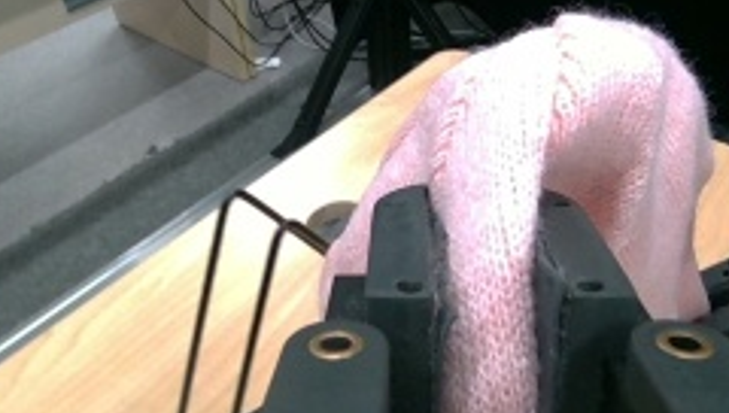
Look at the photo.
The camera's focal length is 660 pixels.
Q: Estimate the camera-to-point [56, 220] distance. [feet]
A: 4.5
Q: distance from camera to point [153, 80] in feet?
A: 5.7
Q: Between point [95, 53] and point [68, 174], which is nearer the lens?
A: point [68, 174]
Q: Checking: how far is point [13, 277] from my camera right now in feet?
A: 4.1
